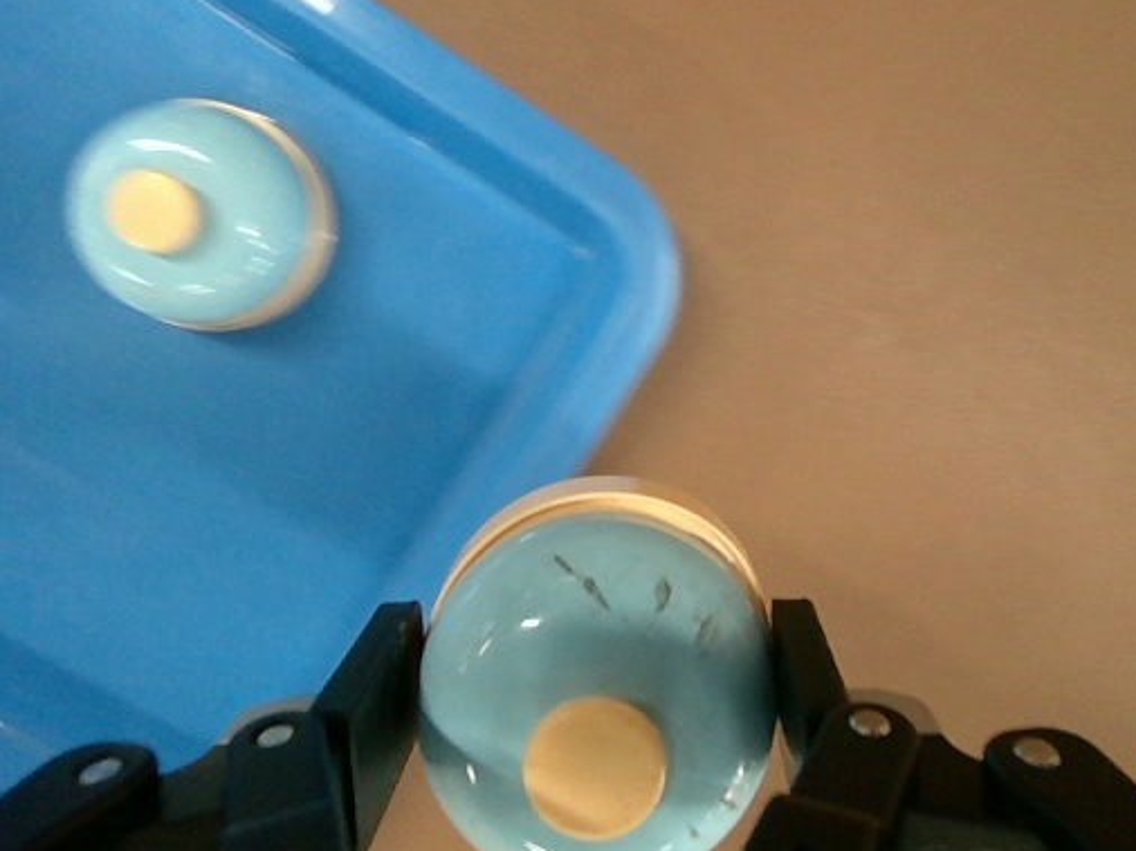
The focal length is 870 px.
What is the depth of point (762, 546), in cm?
27.4
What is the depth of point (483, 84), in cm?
22.7
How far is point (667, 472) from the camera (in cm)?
27.0
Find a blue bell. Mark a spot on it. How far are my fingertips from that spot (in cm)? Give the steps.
Where the fingertips would meet: pixel (595, 636), depth: about 16.4 cm
Blue bell: pixel (598, 665), depth: about 12.2 cm
Forward = object depth - fingertip depth = 12.2 - 16.4 = -4.2 cm
Right of the fingertips: about 0.3 cm
Down from the fingertips: about -1.1 cm
Distance = sqrt(forward^2 + right^2 + down^2) = sqrt((-4.2)^2 + 0.3^2 + (-1.1)^2) = 4.4 cm
